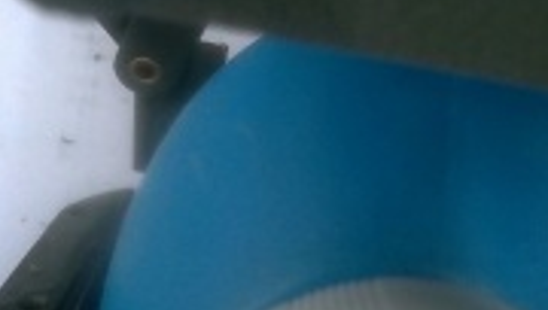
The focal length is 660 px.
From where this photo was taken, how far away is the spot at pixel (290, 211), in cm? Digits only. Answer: 6.8
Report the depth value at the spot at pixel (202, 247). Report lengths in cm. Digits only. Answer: 7.0
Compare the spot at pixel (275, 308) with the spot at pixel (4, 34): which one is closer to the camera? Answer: spot at pixel (275, 308)
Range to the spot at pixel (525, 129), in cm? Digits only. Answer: 7.2
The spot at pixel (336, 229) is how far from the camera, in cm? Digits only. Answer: 6.7
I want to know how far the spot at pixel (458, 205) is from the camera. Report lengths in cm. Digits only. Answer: 6.9
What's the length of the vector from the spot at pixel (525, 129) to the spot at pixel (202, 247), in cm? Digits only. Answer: 3.7
